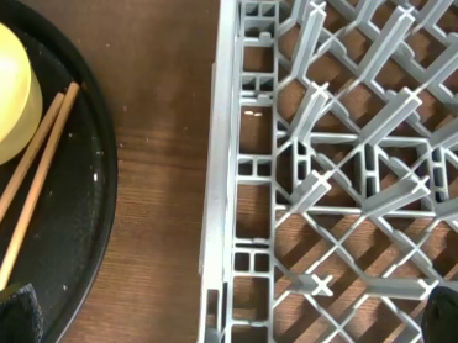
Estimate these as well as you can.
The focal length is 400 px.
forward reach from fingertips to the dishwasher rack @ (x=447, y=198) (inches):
7.0
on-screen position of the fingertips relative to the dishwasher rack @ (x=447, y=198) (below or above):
below
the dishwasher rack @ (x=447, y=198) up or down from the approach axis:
down
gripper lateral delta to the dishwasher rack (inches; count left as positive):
-6.2
